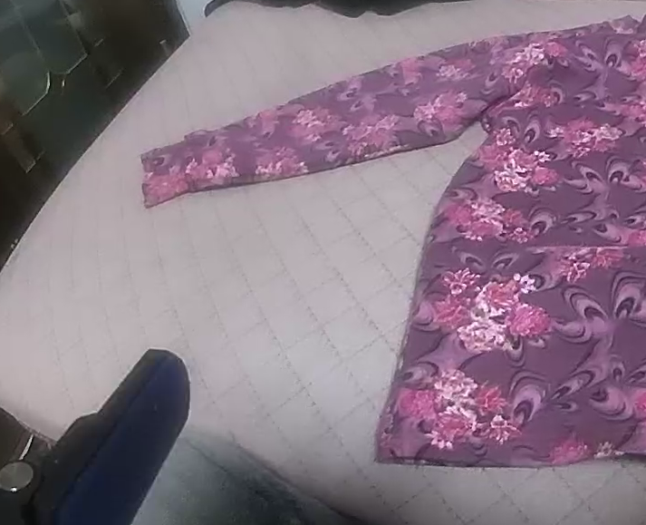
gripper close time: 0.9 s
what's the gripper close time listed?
The gripper close time is 0.9 s.

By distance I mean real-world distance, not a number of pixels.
Could you work out the distance between the point at (357, 63) and the point at (183, 155)?
About 248 mm.

As seen in the photo, which lies farther from the camera: the pink quilted bed at (268, 272) or the point at (183, 155)?
The point at (183, 155).

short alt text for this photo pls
Floral long-sleeved top on a quilted surface

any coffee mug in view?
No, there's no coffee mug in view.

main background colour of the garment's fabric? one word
Purple

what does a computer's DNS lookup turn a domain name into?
An IP address

How far is the point at (569, 114) located from the pink quilted bed at (268, 272)?
About 320 mm.

what is distance between the point at (568, 255) and the point at (201, 500)
About 278 mm.

